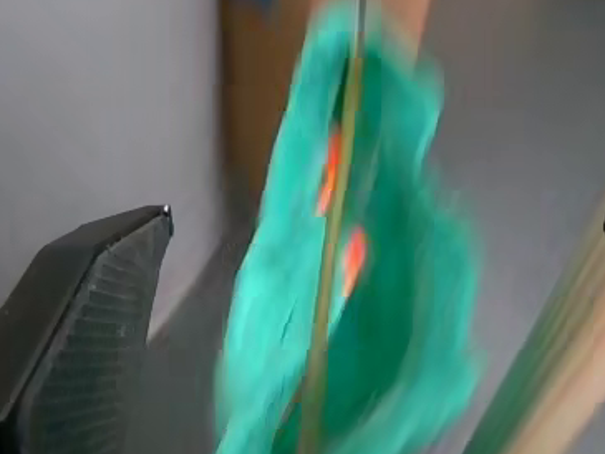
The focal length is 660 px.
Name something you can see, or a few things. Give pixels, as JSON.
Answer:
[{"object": "wire hanger", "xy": [352, 100]}]

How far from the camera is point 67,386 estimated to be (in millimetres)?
71

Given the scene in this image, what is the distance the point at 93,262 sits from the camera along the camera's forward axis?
0.081 m

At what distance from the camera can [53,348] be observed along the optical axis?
70 millimetres

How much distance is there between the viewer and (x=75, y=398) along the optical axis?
0.073 metres

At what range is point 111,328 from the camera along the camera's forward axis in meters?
0.084
